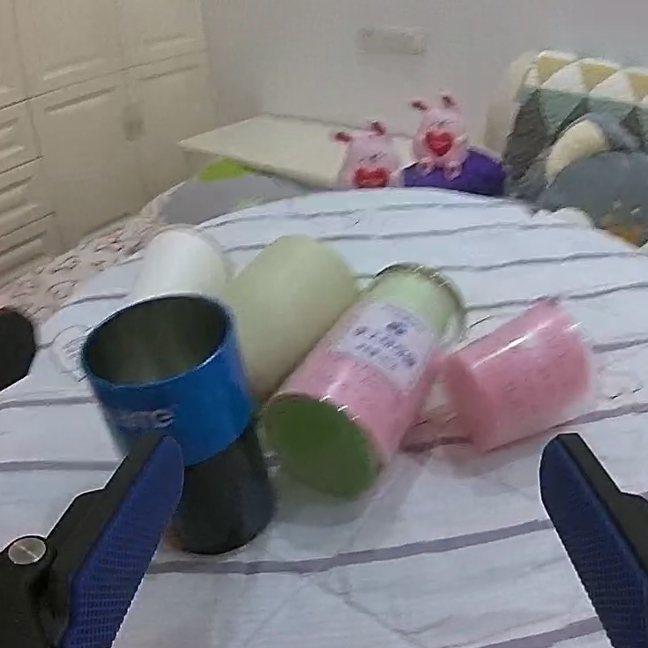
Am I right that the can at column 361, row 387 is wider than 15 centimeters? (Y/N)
N.
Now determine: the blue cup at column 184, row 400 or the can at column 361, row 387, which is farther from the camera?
The can.
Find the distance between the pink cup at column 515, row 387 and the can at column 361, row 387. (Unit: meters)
0.079 meters.
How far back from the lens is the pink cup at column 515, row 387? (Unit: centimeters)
26.2 centimeters.
